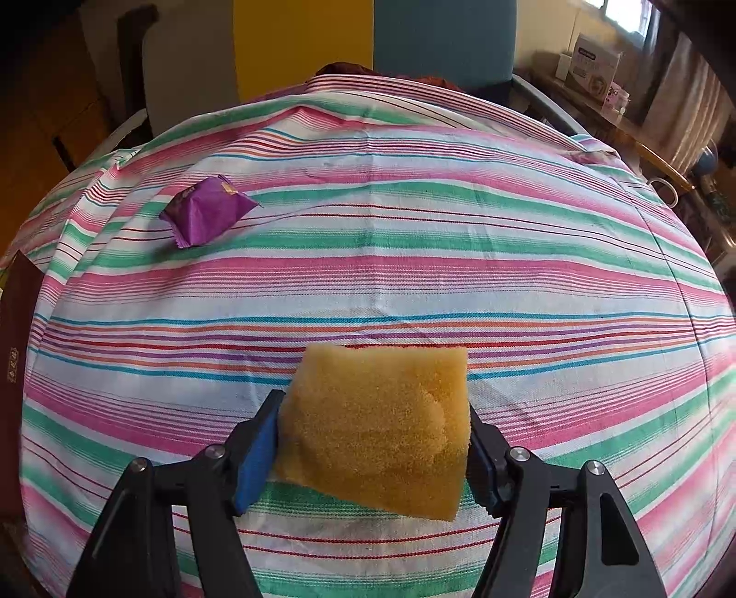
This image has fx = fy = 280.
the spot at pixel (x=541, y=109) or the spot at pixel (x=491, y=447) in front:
spot at pixel (x=491, y=447)
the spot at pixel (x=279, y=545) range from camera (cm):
9
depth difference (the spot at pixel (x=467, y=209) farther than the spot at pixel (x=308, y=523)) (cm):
8
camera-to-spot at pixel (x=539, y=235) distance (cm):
17
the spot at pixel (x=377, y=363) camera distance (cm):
9
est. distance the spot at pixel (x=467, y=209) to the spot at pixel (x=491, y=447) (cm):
15
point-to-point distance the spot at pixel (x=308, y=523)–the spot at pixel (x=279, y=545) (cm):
2
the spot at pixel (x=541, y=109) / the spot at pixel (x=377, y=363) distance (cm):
68
